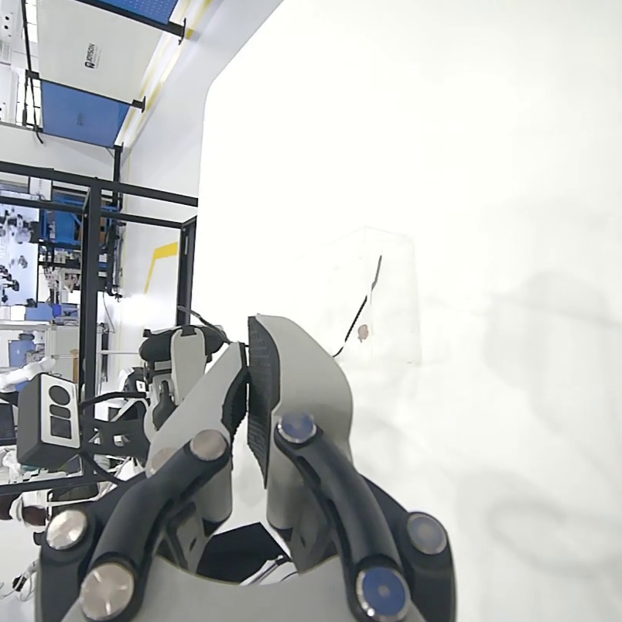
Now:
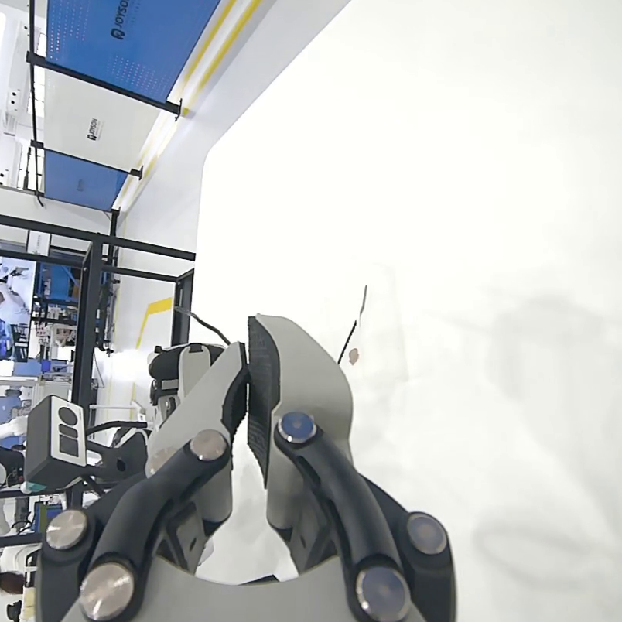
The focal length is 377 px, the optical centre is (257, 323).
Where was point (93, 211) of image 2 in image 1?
[94, 148]
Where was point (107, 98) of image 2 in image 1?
[105, 20]
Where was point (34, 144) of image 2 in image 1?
[29, 74]
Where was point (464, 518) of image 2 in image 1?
[472, 520]
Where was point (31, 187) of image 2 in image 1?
[29, 122]
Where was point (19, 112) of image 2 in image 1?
[13, 38]
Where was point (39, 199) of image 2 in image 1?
[38, 135]
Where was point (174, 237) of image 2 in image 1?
[178, 179]
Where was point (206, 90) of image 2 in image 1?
[211, 8]
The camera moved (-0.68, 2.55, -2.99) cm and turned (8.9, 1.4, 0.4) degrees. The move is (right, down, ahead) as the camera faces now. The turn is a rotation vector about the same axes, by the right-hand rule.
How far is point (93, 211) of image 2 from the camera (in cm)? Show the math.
In image 1: (94, 148)
Lens distortion: too large to triangulate
Depth ≈ 472.5 cm
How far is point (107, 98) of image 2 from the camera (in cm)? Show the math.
In image 1: (105, 20)
Lens distortion: too large to triangulate
Depth ≈ 339.7 cm
